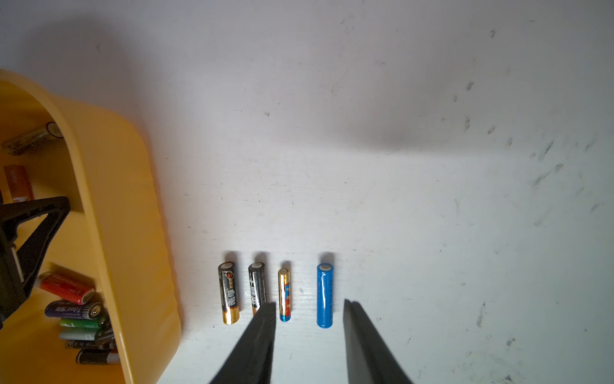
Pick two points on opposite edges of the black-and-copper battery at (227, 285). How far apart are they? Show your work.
True size: about 5.1 cm
Edges: (225, 262), (231, 323)
Size in the image = sqrt((231 - 225)^2 + (323 - 262)^2) = 61 px
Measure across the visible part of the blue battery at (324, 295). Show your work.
True size: about 5.1 cm
Edges: (324, 327), (325, 263)
Size in the image = sqrt((325 - 324)^2 + (327 - 263)^2) = 64 px
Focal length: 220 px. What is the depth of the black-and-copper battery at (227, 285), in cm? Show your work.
Distance = focal length * true size / size in the image = 220 * 5.1 / 61 = 18.4 cm
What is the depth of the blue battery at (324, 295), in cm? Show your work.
Distance = focal length * true size / size in the image = 220 * 5.1 / 64 = 17.5 cm
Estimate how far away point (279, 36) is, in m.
0.16
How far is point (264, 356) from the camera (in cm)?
8.4
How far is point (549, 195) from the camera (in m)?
0.16
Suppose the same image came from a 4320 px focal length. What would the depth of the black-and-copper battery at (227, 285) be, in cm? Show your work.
Distance = focal length * true size / size in the image = 4320 * 5.1 / 61 = 361.2 cm
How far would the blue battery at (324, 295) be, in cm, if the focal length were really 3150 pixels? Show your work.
Distance = focal length * true size / size in the image = 3150 * 5.1 / 64 = 251.0 cm
